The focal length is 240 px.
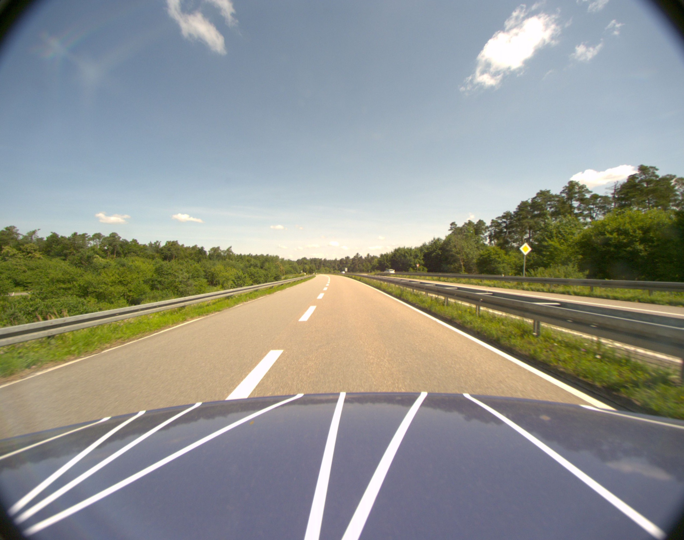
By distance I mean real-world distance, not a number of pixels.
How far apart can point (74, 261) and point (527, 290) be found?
62.6 metres

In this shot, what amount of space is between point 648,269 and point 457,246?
3972 cm

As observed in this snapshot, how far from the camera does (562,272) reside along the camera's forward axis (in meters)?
15.8

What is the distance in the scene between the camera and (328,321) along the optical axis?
309 inches

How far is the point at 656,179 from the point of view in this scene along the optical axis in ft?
122

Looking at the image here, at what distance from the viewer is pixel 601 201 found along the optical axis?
186ft

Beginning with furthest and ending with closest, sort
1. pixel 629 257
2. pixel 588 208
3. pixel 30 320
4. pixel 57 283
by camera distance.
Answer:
pixel 588 208
pixel 57 283
pixel 629 257
pixel 30 320

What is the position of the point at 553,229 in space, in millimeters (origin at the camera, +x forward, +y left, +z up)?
(37016, -32421, 6596)

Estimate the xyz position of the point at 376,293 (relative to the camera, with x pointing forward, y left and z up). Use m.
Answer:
(16.33, -2.28, -1.43)

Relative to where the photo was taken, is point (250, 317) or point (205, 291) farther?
point (205, 291)

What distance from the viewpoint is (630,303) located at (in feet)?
28.3

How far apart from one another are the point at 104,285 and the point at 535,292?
2001 inches

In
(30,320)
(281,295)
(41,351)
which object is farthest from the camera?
(30,320)

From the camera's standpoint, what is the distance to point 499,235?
67630 millimetres

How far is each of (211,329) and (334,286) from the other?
17433mm

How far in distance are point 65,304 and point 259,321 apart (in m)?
22.7

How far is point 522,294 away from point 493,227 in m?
79.2

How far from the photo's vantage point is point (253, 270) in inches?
3070

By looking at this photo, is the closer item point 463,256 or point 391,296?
point 391,296

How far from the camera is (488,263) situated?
132ft

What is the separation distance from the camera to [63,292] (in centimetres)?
3144

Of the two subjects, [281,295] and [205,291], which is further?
[205,291]

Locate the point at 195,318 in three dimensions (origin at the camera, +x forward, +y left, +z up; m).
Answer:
(8.84, 5.44, -1.69)
